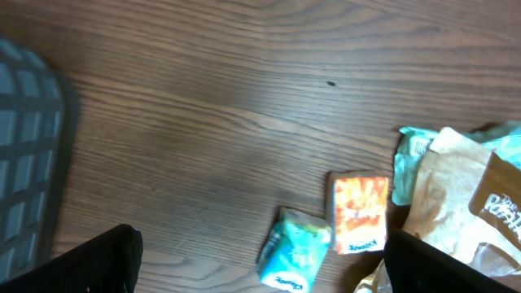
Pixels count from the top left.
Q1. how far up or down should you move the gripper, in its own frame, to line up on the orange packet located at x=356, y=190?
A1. Move 71 mm down.

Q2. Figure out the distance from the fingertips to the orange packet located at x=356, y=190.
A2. Distance is 173 mm.

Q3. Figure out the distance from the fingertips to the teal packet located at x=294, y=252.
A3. Distance is 161 mm.

